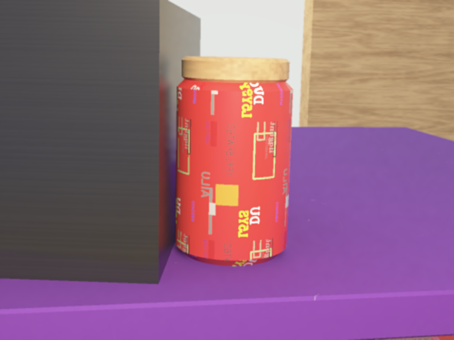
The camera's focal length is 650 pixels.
distance from camera to the jar at [233, 159] = 41 centimetres
viewer distance to pixel [35, 293] = 37 centimetres
pixel [75, 83] observed depth = 37 centimetres
dist pixel [384, 85] to the jar at [233, 159] = 192 centimetres
more remote of pixel [306, 119] and pixel [128, 149] = Pixel [306, 119]
